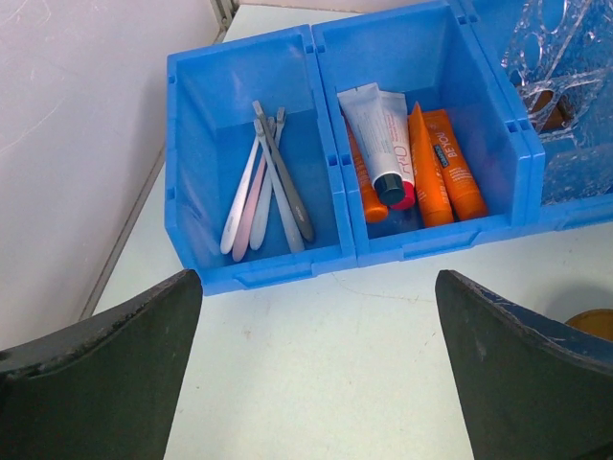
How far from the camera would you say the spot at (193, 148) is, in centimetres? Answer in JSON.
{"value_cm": 42.8}
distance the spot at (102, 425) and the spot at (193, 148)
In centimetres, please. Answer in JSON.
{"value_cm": 37.1}
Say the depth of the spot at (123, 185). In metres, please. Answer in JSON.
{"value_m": 0.523}
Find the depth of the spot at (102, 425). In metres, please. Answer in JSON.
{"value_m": 0.086}
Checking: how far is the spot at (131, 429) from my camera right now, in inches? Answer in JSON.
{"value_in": 3.9}
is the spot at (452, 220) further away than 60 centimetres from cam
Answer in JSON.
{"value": false}
